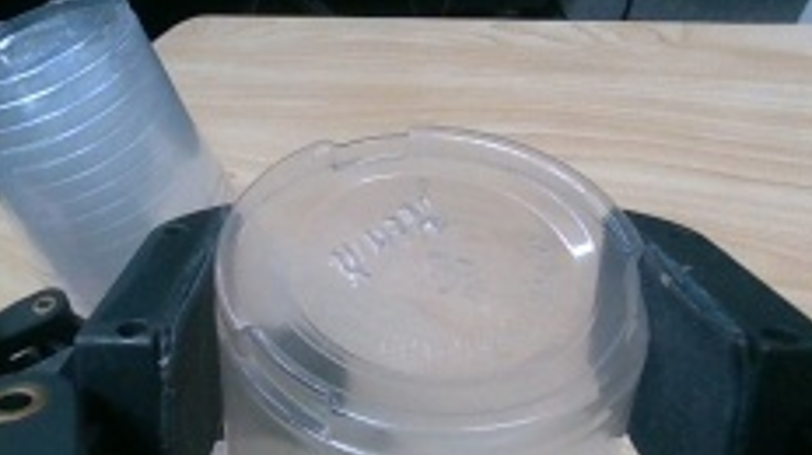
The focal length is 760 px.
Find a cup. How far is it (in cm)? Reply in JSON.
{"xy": [432, 320], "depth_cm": 8.5}
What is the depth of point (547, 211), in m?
0.10
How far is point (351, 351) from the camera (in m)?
0.08
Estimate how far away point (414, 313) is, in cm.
8.6
